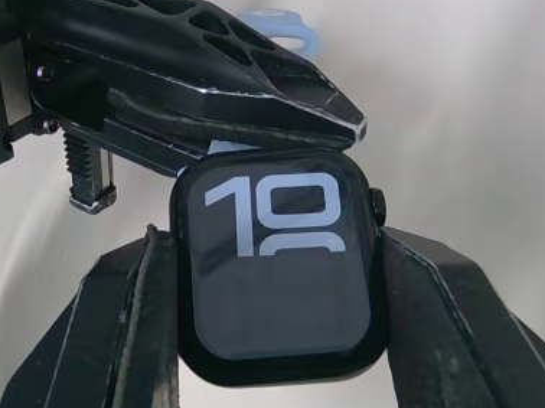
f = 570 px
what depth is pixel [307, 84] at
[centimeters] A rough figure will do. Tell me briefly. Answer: The distance from the camera to pixel [307, 84] is 11cm.
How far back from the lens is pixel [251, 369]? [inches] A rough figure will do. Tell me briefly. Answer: The distance from the camera to pixel [251, 369] is 3in.
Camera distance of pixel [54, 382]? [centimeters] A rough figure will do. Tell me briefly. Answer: From the lens, pixel [54, 382] is about 6cm away.
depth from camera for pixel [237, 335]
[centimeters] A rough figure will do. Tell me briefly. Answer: Measured from the camera, pixel [237, 335] is 9cm away.
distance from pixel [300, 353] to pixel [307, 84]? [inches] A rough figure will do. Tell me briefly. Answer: Taking depth into account, pixel [300, 353] and pixel [307, 84] are 2in apart.
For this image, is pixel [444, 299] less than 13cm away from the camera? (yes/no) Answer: Yes.
